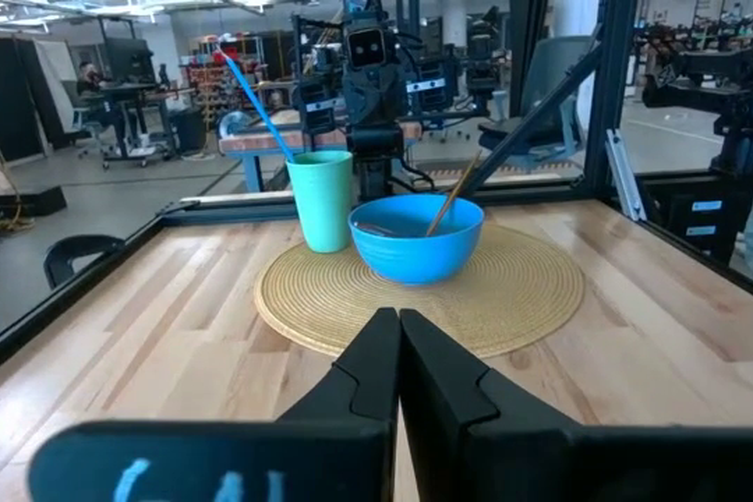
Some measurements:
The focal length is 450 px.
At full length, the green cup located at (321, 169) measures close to fourteen centimetres.
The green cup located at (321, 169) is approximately seven centimetres in width.
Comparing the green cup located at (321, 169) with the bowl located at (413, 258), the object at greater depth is the green cup.
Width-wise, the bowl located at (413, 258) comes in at thirteen centimetres.
